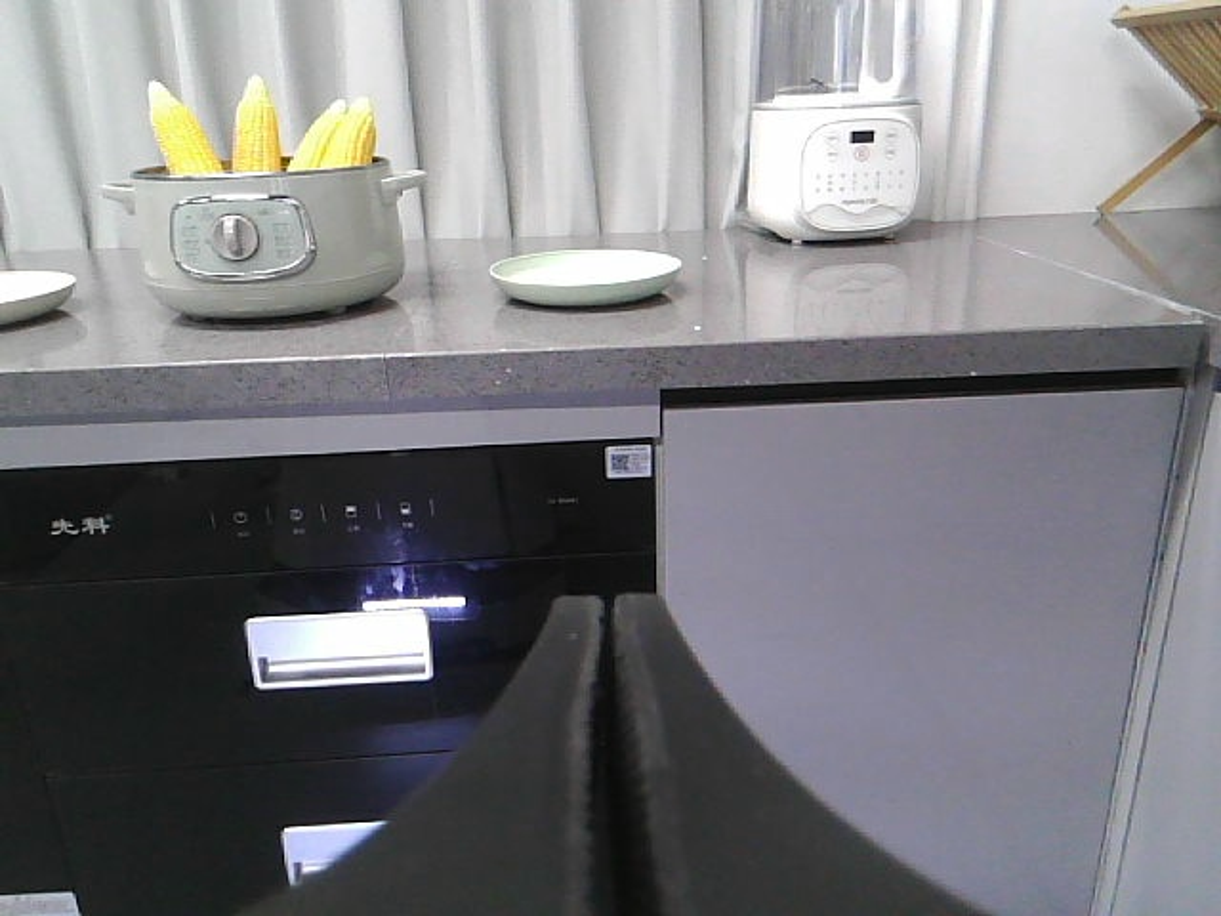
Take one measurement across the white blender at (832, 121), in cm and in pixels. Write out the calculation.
True span ≈ 20.3 cm
Edges: (752, 121), (918, 121)
Span in pixels = 918 - 752 = 166 px
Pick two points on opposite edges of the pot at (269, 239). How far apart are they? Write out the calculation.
True span ≈ 23.3 cm
Edges: (140, 244), (401, 235)
Span in pixels = √((401 - 140)² + (244 - 235)²) = 261 px
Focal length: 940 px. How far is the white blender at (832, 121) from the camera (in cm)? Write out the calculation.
Depth = focal length × true span / span in pixels = 940 × 20.3 / 166 = 115.0 cm
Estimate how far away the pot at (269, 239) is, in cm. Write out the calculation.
Depth = focal length × true span / span in pixels = 940 × 23.3 / 261 = 83.9 cm
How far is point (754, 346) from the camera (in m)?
0.78
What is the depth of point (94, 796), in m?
0.91
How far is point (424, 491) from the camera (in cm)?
84.4
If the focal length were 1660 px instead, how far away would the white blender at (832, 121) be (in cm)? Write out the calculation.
Depth = focal length × true span / span in pixels = 1660 × 20.3 / 166 = 203.0 cm
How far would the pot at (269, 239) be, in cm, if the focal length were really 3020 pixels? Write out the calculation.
Depth = focal length × true span / span in pixels = 3020 × 23.3 / 261 = 269.6 cm
